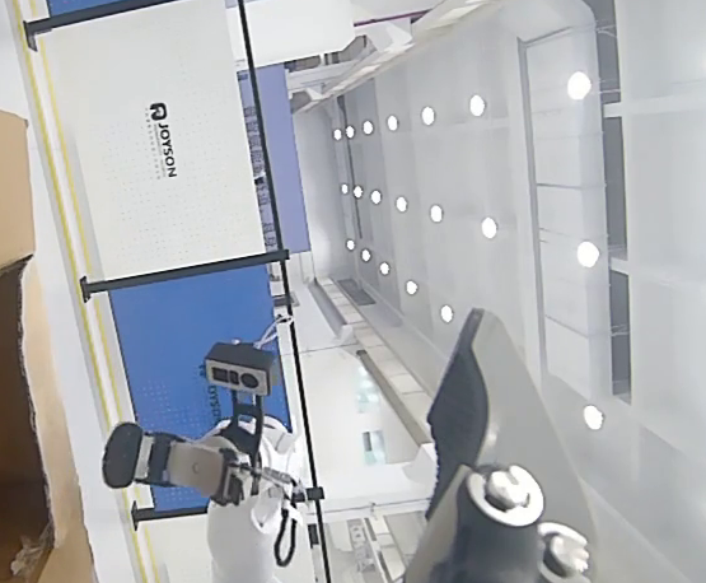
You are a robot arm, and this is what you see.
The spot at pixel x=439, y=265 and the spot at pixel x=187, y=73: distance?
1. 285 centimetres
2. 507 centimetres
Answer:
2.
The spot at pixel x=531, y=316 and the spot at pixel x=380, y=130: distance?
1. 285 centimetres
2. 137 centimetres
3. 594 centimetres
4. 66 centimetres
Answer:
1.
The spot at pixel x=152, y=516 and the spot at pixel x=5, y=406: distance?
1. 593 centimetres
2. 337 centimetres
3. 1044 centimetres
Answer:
2.
